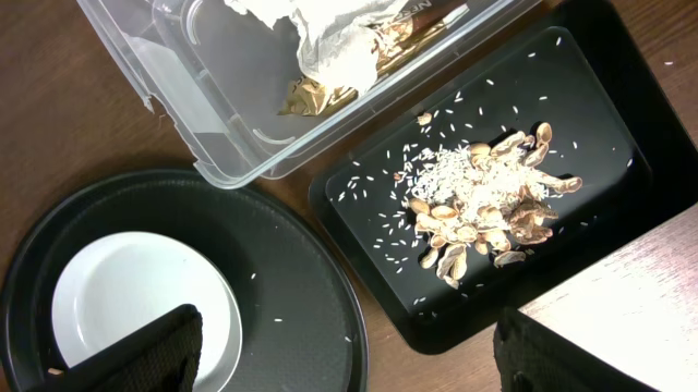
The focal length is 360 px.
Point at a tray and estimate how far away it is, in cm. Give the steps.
Location: (570, 63)
Endpoints: (355, 267), (657, 86)
Size in pixels = sqrt((657 - 355)**2 + (267 - 86)**2) = 352 px
True size ~ 28.3 cm
Distance = focal length * true size / size in pixels = 360 * 28.3 / 352 = 28.9 cm
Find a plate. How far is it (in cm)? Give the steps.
Location: (136, 273)
Endpoints: (55, 289), (240, 324)
Size in pixels = sqrt((240 - 55)**2 + (324 - 289)**2) = 188 px
True size ~ 18.5 cm
Distance = focal length * true size / size in pixels = 360 * 18.5 / 188 = 35.4 cm
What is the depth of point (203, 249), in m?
0.339
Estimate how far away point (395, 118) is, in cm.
31.2
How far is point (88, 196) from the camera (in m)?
0.334
